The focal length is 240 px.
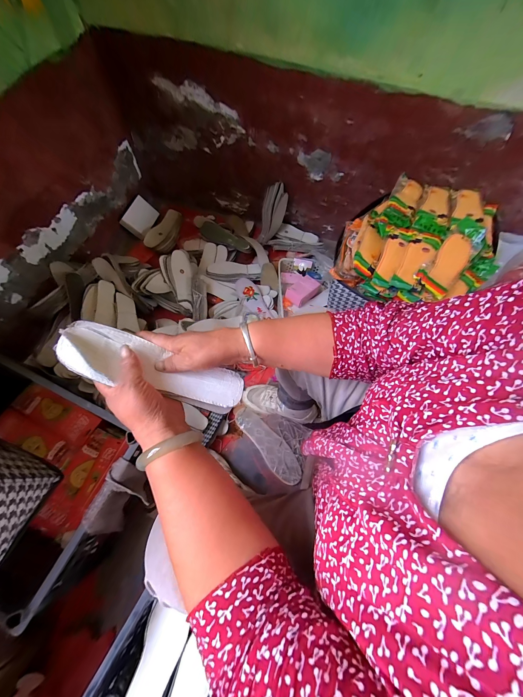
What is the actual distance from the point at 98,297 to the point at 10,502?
585mm

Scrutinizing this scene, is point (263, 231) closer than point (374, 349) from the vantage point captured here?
No

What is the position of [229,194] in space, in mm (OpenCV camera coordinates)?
(-142, -680, 1073)

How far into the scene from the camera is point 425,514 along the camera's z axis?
0.168 m

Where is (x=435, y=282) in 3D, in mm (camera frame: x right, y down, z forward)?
(394, -149, 551)

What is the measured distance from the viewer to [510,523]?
0.138m

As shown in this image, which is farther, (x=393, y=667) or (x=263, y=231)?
(x=263, y=231)

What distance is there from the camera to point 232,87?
76.3 cm

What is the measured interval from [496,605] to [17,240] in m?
1.055

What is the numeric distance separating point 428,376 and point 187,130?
1.153 meters

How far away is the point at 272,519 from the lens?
330 millimetres

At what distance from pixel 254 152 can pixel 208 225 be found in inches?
12.14

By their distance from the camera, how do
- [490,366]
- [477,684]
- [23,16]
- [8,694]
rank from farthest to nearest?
[23,16] → [8,694] → [490,366] → [477,684]

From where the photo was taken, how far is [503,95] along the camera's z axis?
1.910 feet

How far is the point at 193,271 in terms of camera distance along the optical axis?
93.6 cm

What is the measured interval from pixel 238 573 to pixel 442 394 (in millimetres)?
236

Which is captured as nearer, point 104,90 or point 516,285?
point 516,285

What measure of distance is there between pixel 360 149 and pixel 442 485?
39.26 inches

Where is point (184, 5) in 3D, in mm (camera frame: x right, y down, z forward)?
(-208, -928, 657)

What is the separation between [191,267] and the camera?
3.033 ft

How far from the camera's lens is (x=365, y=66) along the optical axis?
2.021 ft

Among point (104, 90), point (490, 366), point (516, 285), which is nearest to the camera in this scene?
point (490, 366)

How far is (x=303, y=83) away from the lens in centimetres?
69.8
